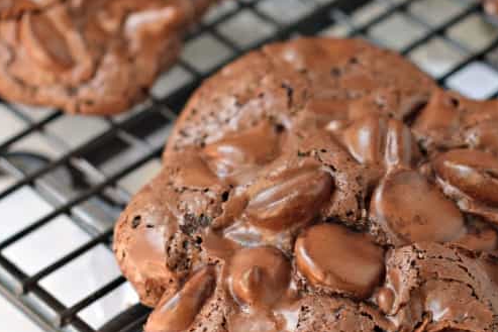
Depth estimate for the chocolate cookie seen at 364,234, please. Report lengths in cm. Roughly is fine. Looks like 29 cm.
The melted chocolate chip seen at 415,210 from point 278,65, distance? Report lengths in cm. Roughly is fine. About 4 cm.
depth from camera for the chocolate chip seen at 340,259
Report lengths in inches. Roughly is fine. I'd say 11 in.
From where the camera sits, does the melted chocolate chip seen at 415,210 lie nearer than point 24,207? Yes
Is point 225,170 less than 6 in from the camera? No
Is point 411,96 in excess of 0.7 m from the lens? No
